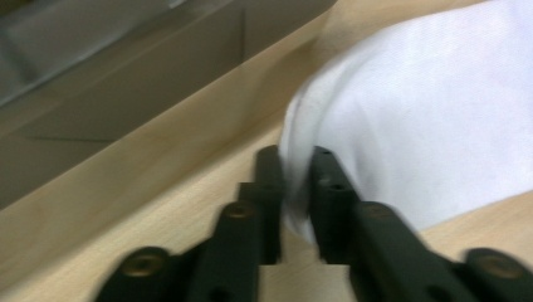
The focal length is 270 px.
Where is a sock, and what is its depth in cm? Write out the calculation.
Position in the image: (429, 113)
Edges: (398, 23), (422, 230)
Apparent span = sqrt((422 - 398)^2 + (230 - 23)^2) = 208 px
Actual span ≈ 7.9 cm
Distance = focal length * actual span / apparent span = 270 * 7.9 / 208 = 10.3 cm
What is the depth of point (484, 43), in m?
0.112
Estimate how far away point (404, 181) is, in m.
0.100
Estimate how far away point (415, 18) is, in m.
0.108
